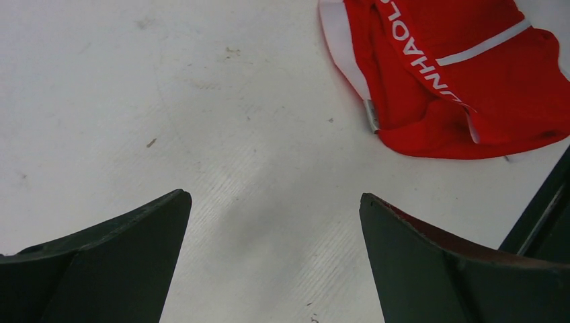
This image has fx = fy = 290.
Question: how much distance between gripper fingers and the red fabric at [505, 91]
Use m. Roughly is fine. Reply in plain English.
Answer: Around 0.31 metres, I'd say.

